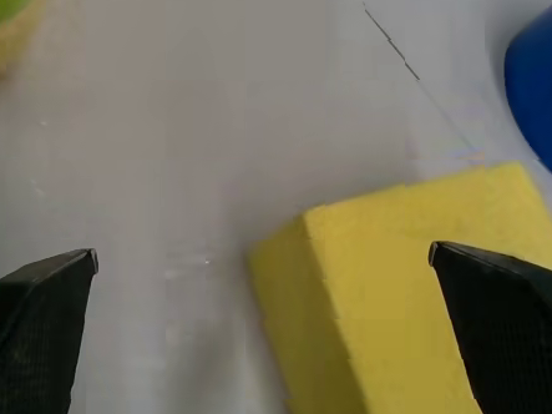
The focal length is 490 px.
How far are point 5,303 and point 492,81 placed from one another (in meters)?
0.279

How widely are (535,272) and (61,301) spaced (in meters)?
0.075

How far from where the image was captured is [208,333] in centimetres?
16.1

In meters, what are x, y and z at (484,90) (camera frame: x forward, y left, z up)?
(0.275, -0.112, 0.063)

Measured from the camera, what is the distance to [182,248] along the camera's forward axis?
168mm

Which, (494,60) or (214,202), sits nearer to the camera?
(214,202)

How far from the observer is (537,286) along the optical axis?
7.3 centimetres

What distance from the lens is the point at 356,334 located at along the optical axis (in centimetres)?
12.7

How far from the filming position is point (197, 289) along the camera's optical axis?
16.5 centimetres

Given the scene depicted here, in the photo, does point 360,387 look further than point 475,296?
Yes

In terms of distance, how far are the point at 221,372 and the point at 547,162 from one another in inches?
8.44

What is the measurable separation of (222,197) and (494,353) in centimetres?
11.8

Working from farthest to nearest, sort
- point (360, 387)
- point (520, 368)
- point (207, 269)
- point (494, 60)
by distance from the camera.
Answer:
point (494, 60) → point (207, 269) → point (360, 387) → point (520, 368)

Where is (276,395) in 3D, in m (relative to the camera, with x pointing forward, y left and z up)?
(0.162, 0.000, -0.063)

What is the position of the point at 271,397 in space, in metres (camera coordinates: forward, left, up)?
(0.161, 0.002, -0.063)

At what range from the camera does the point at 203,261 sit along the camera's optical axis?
169 millimetres

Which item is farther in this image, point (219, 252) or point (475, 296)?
point (219, 252)

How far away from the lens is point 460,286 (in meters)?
0.093

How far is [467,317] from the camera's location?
89 millimetres

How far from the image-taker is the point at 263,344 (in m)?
0.167

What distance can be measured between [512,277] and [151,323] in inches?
4.41

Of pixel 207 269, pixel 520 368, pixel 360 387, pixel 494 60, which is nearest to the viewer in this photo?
pixel 520 368
